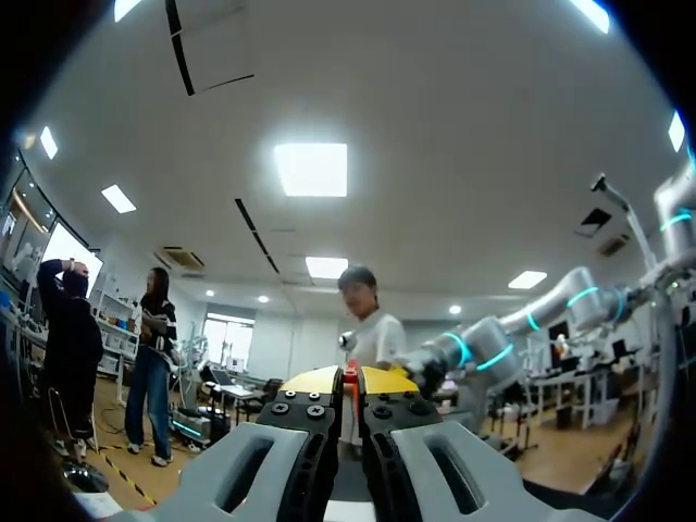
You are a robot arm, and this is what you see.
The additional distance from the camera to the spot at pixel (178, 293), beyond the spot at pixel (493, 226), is 1.9 m.
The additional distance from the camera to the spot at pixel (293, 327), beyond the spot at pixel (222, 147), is 3.4 m.
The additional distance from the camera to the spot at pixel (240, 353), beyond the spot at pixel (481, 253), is 1.7 m.
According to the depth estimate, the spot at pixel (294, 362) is 4.6 m from the camera.
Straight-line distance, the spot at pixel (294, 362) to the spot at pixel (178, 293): 3.2 m.
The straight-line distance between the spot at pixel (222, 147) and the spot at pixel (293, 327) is 4.2 m.
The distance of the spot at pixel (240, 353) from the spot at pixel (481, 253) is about 5.2 m.
